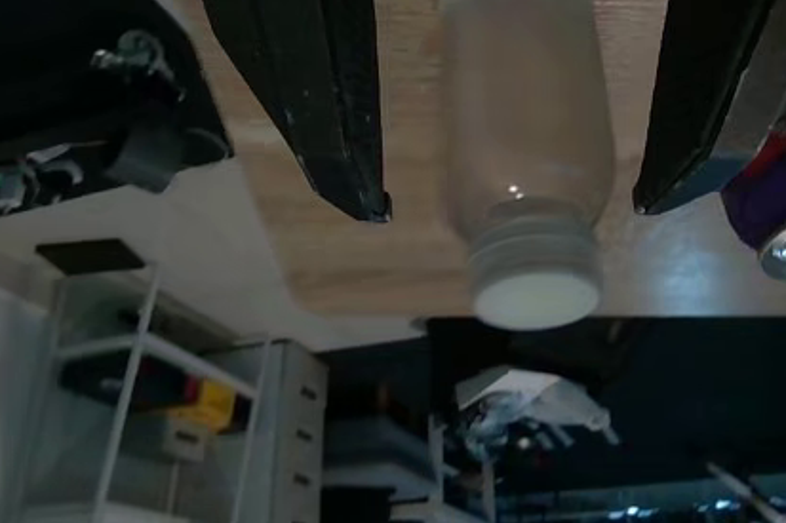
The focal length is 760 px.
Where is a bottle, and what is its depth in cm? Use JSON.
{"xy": [520, 113], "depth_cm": 16.8}
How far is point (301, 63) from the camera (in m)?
0.074
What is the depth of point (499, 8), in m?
0.188
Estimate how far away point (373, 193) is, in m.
0.110
